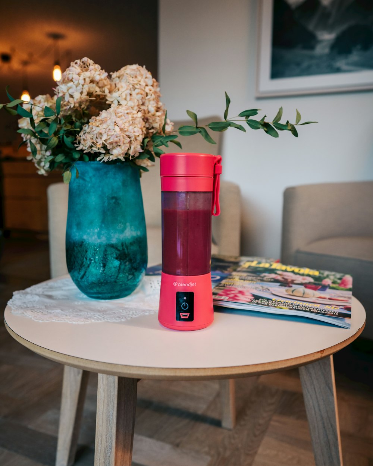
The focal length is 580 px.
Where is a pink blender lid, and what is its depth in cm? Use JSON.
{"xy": [192, 174], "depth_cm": 73.9}
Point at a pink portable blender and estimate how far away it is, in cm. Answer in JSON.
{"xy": [187, 238], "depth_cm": 75.3}
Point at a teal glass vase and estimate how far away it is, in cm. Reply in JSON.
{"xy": [106, 229], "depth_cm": 87.0}
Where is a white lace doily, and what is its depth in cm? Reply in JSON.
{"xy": [83, 306], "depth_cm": 87.6}
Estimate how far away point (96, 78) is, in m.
0.863
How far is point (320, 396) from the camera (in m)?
0.882
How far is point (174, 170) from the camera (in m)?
0.741
